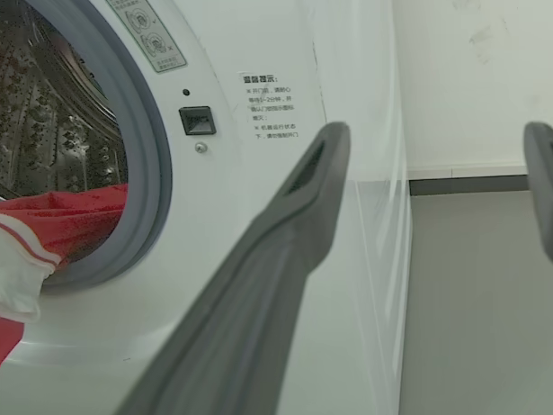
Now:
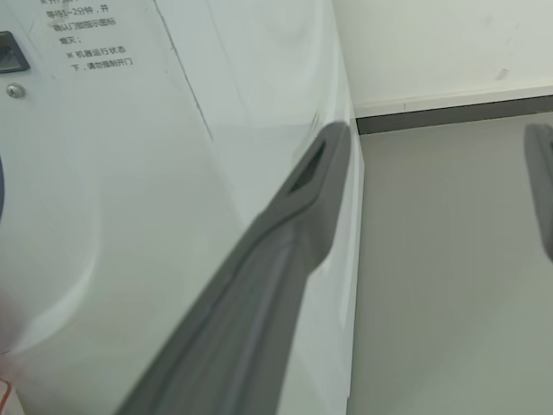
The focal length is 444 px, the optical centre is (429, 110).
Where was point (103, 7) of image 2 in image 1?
[288, 98]
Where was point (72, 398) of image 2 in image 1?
hidden
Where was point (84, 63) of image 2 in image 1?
[264, 133]
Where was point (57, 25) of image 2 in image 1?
[253, 107]
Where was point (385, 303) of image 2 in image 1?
[429, 357]
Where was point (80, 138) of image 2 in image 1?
[245, 185]
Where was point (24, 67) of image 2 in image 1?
[213, 131]
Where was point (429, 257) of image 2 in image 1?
[471, 317]
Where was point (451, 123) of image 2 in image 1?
[495, 191]
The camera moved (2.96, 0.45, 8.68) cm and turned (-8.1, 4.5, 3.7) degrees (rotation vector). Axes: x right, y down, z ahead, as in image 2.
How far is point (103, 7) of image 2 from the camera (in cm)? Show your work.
Match in image 1: (288, 98)
Lens distortion: too large to triangulate
Estimated depth ≈ 20.2 cm
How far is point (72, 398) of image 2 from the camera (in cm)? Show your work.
Match in image 1: hidden, so can't triangulate
Estimated depth ≈ 38.0 cm
